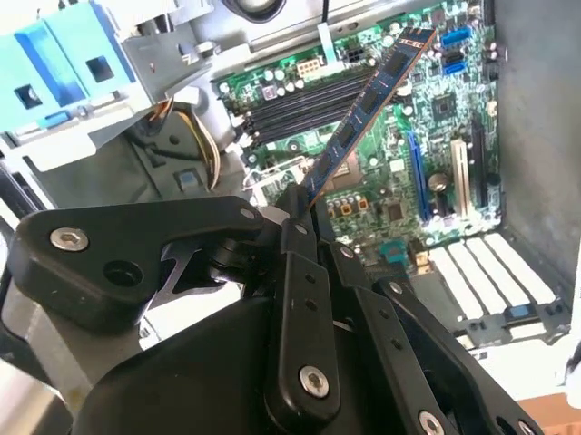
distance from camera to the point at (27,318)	2.7 inches.
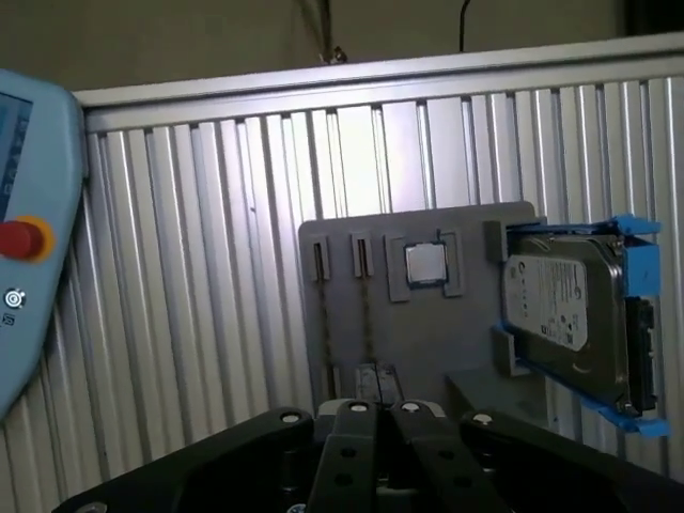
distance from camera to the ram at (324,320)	14.4 inches.
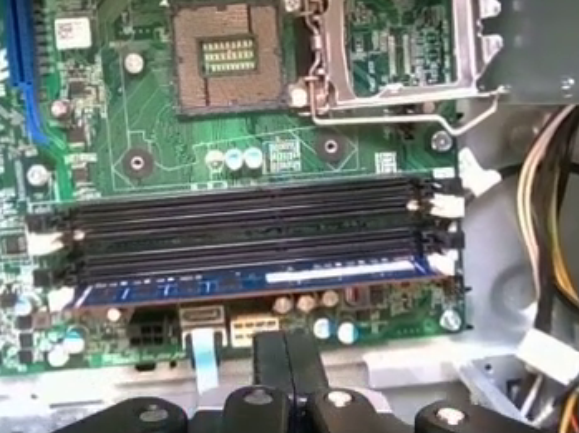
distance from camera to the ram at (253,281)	9.5 inches.
